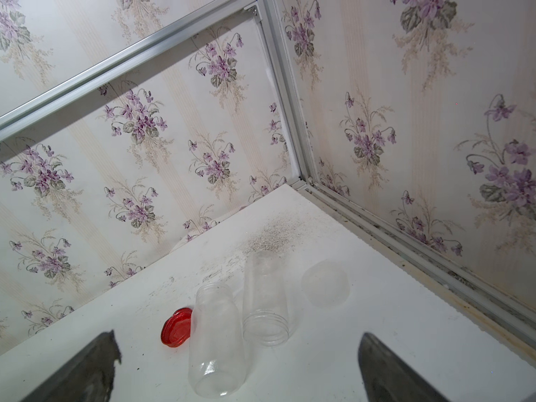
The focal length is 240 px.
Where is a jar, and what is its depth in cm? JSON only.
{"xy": [217, 368], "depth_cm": 28.2}
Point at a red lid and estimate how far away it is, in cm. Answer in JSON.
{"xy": [175, 333], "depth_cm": 41.5}
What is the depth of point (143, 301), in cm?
51.7
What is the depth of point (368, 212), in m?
0.516
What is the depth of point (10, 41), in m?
0.414
